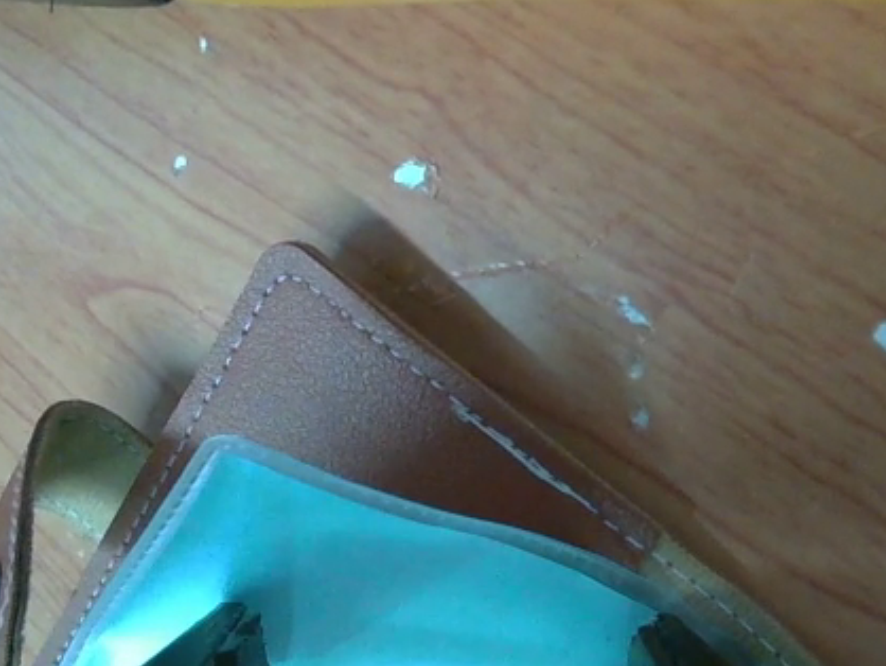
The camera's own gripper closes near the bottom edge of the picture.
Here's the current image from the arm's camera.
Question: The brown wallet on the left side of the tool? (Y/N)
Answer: Y

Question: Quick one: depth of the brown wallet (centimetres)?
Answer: Its depth is about 10.9 cm.

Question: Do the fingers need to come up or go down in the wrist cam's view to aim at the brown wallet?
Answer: In the picture, up.

